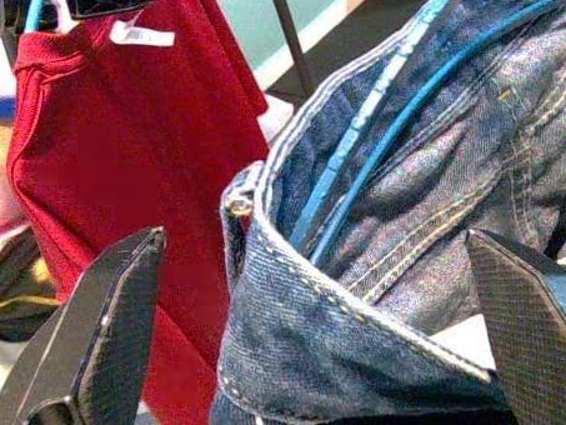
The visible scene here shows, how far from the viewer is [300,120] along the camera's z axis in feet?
0.454

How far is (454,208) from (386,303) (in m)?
0.039

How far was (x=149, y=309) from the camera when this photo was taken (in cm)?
9.8

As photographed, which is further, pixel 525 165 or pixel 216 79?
pixel 216 79

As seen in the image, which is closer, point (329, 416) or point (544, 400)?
point (544, 400)

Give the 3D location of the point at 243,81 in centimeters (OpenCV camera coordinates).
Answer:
(-5.1, -16.6, 63.4)

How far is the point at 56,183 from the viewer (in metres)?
0.381

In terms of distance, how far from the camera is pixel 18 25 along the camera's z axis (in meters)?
0.359

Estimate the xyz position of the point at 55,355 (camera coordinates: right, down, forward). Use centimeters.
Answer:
(-3.3, 2.0, 7.4)

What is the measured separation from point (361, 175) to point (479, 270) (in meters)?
0.053

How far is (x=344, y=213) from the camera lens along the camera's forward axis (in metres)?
0.148

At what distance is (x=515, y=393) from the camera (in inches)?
3.75

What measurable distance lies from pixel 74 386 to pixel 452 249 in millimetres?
135

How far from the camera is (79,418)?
69 millimetres

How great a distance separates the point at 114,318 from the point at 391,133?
10.5 centimetres

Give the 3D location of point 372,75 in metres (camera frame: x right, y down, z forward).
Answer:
(0.027, -0.041, 0.151)

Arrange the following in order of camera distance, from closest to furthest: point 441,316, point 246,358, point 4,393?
point 4,393 → point 246,358 → point 441,316

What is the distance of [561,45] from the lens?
17.4 cm

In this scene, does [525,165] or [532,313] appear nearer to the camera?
[532,313]

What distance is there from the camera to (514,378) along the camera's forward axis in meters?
0.096

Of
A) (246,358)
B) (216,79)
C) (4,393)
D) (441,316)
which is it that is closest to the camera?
(4,393)

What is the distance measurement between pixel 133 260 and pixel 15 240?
742mm

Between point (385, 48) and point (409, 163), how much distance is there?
37 mm
